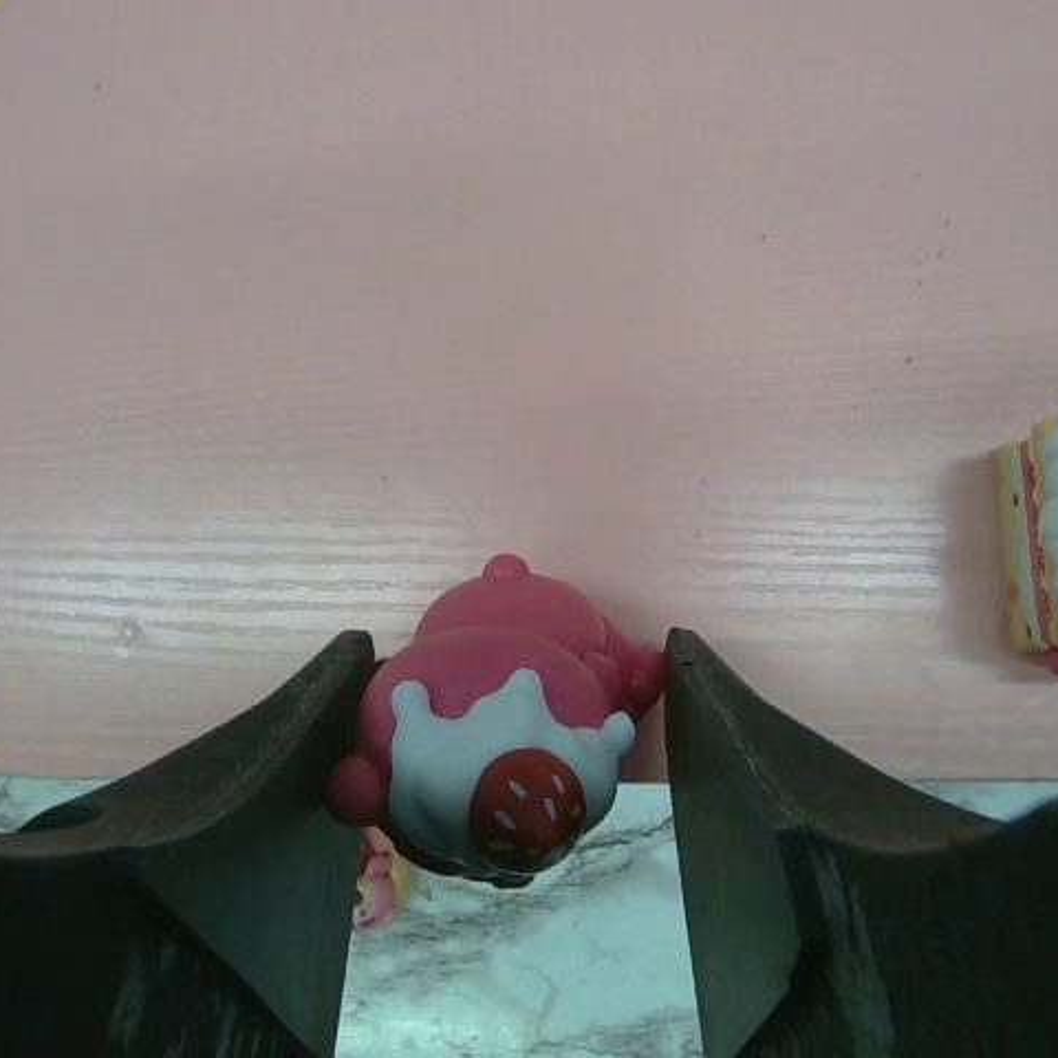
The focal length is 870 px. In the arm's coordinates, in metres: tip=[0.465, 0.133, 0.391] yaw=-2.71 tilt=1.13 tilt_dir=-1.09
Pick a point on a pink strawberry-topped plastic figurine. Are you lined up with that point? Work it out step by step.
Pink strawberry-topped plastic figurine: at (494, 737)
Going straight down, the gripper lands at: (521, 648)
Gap right in the image ≈ 0.004 m
Gap up in the image ≈ -0.016 m
Image right, in the arm's axes = (cos(yaw), sin(yaw)) = (cos(-2.71), sin(-2.71)) = (-0.908, -0.418)
Image up, in the arm's axes = (-sin(yaw), cos(yaw)) = (0.418, -0.908)
Move = gap right · image right + gap up · image up = 0.004 · (-0.908, -0.418) + (-0.016) · (0.418, -0.908) = (-0.010, 0.013) m
Goal = tip + move = (0.465, 0.133) + (-0.010, 0.013) = (0.455, 0.146) m
Length of the move = √((-0.010)² + 0.013²) = 0.016 m
Lined up (within 0.02 m)? 0.016 < 0.02, so yes
